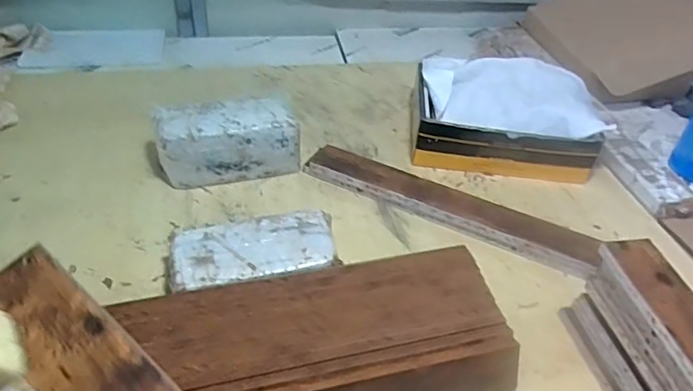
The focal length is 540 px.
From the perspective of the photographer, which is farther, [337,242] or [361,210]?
[361,210]

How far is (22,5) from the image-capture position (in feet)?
4.271

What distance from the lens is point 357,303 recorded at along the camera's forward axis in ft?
2.039

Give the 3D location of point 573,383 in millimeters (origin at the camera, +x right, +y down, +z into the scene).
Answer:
(266, 221, 630)

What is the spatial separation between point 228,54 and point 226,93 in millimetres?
216

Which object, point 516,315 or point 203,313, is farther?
point 516,315

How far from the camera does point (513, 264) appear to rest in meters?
0.779

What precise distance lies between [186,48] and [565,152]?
84.9cm

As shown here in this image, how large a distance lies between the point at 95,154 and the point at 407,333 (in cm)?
59.3

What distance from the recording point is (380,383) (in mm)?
565

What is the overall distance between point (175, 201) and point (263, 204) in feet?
0.433

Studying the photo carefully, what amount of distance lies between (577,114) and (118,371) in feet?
2.637

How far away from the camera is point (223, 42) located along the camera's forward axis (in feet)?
4.175

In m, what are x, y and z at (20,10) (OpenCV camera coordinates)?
(-0.794, -0.449, 1.308)

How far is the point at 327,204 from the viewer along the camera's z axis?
839mm

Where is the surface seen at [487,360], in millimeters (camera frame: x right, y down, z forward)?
(156, 182, 594)

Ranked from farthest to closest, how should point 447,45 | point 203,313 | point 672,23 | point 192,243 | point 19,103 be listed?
point 447,45, point 672,23, point 19,103, point 192,243, point 203,313

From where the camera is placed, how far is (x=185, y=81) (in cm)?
108.7

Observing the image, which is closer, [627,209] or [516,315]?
[516,315]

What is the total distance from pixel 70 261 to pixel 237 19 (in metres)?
0.776

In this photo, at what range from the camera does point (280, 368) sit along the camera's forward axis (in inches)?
22.16

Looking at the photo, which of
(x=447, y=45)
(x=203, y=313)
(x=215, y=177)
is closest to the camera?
(x=203, y=313)

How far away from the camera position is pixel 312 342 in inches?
22.73
